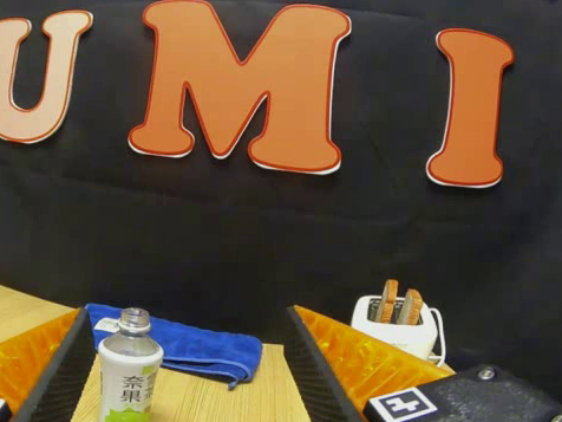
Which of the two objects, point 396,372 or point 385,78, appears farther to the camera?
point 385,78

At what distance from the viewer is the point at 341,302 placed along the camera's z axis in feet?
1.921

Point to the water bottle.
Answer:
(126,383)

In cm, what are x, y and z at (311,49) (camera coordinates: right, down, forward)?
(5.5, -26.3, 50.8)

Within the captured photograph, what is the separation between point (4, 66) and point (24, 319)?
0.547 meters

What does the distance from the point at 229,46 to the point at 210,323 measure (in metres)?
0.502

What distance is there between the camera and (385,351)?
11.8 centimetres

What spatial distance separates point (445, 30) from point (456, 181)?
0.854 feet

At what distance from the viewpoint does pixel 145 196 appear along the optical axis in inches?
22.02

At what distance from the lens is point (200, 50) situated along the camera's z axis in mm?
513

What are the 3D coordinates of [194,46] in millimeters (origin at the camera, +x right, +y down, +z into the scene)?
(-124, -282, 511)

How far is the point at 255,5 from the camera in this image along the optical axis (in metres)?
0.503

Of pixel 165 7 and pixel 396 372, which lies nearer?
pixel 396 372

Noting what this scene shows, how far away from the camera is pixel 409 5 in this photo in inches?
19.34

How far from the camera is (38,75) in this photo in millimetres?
526

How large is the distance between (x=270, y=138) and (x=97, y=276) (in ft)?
1.296

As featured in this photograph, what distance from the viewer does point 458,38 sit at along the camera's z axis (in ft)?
1.614
